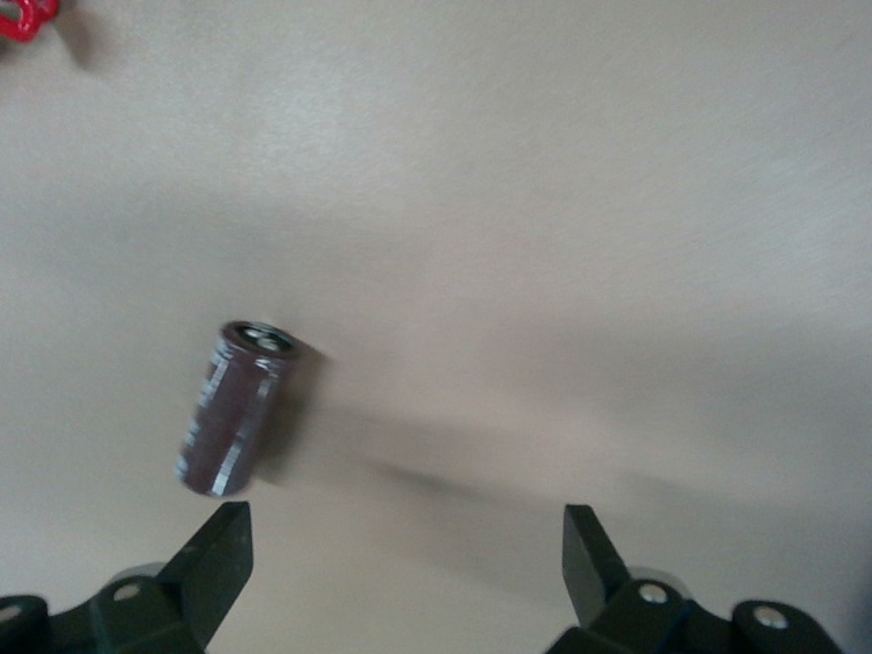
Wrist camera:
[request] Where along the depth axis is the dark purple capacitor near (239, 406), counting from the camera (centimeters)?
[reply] 18.6
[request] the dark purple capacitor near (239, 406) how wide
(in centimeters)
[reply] 2.4
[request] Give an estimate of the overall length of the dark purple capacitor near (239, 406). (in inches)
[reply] 2.6
